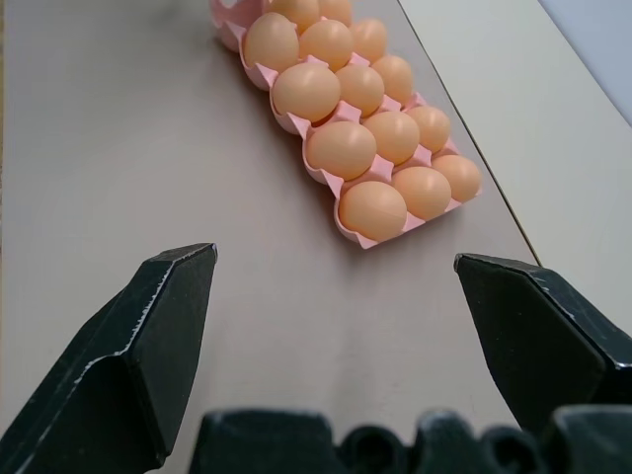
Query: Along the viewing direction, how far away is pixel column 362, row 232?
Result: ~236 millimeters
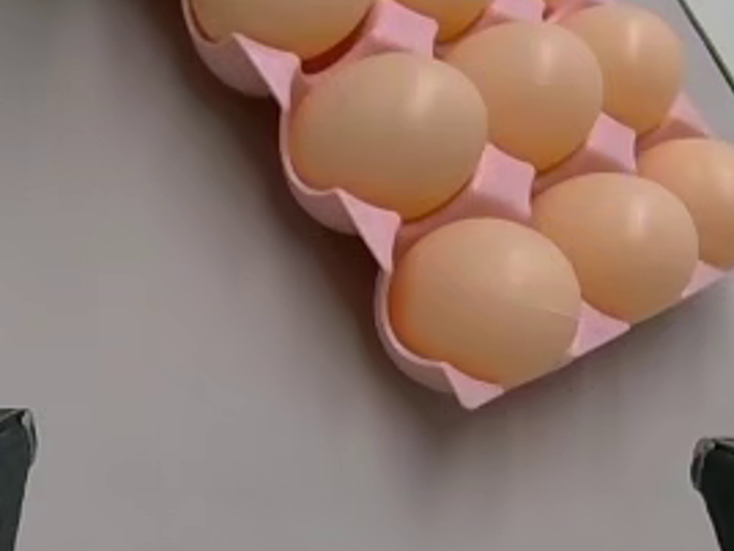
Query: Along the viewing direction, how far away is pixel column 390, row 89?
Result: ~250 millimeters
